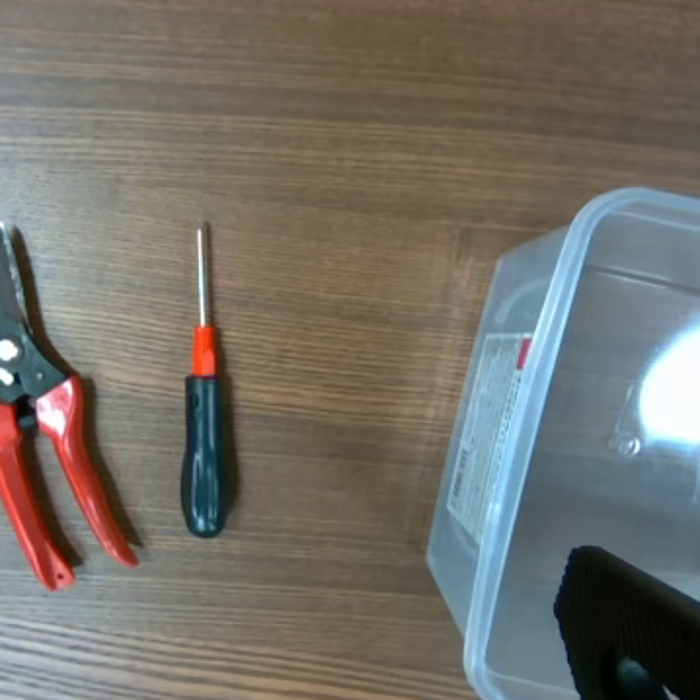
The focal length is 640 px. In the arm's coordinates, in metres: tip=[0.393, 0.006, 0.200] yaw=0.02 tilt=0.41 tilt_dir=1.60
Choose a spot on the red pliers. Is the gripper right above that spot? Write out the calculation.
Red pliers: at (28, 398)
Spot straight below the gripper: (264, 402)
Gap right in the picture: about -0.111 m
Gap up in the picture: about 0.001 m
Picture right, in the arm's axes = (cos(yaw), sin(yaw)) = (cos(0.02), sin(0.02)) = (1.000, 0.020)
Picture up, in the arm's axes = (-sin(yaw), cos(yaw)) = (-0.020, 1.000)
Move = gap right * picture right + gap up * picture up = -0.111 * (1.000, 0.020) + 0.001 * (-0.020, 1.000) = (-0.111, -0.001) m
Target = tip + move = (0.393, 0.006) + (-0.111, -0.001) = (0.282, 0.005) m
Distance to move = sqrt((-0.111)^2 + (-0.001)^2) = 0.111 m
Lined up (within 0.02 m)? 0.111 >= 0.02, so no
